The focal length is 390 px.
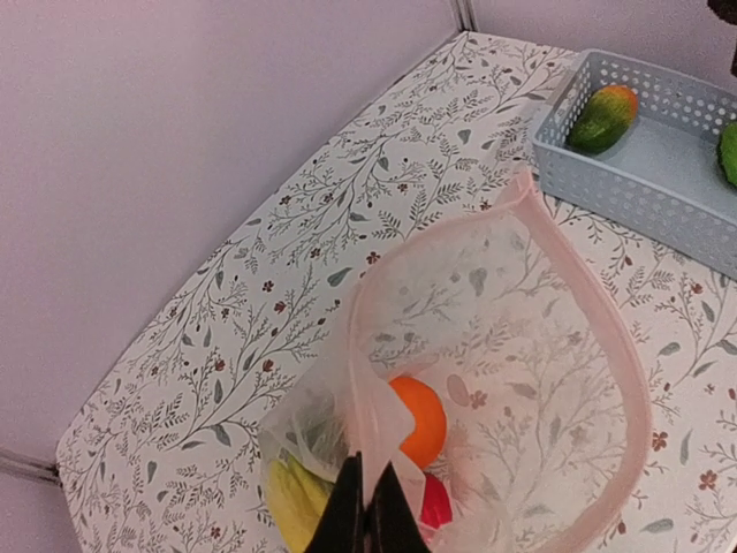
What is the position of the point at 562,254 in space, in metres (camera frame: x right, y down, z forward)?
(0.199, -0.019, 0.364)

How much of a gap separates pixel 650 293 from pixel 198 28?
1.933ft

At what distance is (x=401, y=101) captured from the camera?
0.594 m

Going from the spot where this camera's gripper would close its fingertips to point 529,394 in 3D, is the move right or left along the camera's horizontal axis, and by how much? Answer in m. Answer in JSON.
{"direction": "right", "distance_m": 0.142}

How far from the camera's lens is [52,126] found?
0.336 m

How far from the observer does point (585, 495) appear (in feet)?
0.815

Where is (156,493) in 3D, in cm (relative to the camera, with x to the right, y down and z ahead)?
(-26.1, 27.5, 38.9)

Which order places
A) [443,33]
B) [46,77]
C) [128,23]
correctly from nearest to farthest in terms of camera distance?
1. [46,77]
2. [128,23]
3. [443,33]

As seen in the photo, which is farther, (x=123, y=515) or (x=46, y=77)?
(x=123, y=515)

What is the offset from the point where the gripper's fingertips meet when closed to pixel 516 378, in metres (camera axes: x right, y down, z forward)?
(0.133, 0.042, 0.229)

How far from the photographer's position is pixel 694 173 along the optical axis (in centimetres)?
34.0

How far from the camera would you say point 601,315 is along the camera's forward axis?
12.52 inches

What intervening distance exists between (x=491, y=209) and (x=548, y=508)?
31.1cm

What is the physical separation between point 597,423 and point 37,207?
0.639 m

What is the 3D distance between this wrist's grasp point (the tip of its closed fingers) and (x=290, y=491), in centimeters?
28.1

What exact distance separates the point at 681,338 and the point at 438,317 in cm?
23.9

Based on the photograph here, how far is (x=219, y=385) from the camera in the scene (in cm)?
43.9

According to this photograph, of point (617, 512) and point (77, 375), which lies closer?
point (617, 512)

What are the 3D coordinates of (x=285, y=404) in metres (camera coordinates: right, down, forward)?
(-0.084, 0.138, 0.389)

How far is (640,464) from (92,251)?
25.72 inches

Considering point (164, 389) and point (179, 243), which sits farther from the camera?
point (179, 243)

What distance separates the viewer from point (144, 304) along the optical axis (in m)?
0.534

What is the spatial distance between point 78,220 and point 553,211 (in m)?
0.574

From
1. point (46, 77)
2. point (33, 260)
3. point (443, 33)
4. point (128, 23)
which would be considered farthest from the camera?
point (443, 33)

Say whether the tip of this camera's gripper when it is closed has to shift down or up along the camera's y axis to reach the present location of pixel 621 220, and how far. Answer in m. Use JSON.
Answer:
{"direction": "up", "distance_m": 0.105}

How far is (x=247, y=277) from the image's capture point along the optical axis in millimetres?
513

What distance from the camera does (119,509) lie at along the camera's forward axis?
39.2cm
